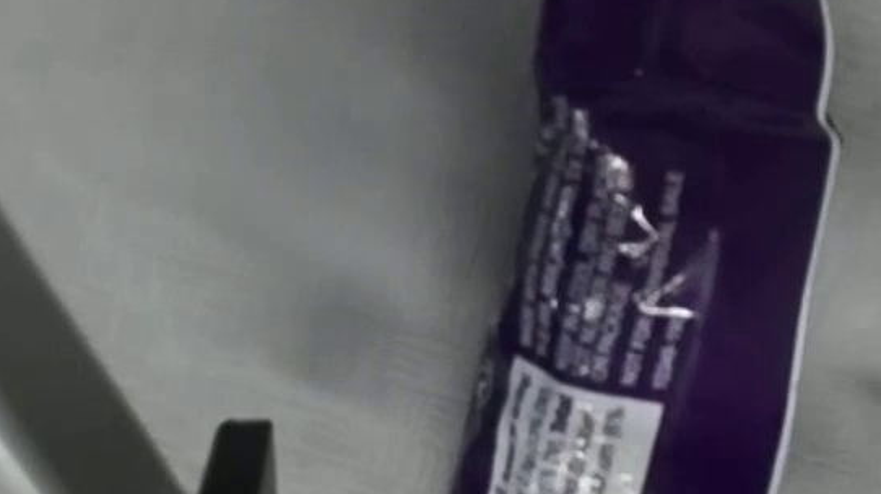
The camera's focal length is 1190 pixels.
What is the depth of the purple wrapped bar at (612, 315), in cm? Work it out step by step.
Physical span ≈ 3.8 cm
Opposite edges: (506, 296), (799, 349)
Span in pixels = √((799 - 506)² + (349 - 296)²) = 298 px
Depth = focal length · physical span / span in pixels = 1190 · 3.8 / 298 = 15.2 cm
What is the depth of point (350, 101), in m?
0.167
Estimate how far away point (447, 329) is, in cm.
17.8
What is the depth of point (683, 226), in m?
0.146
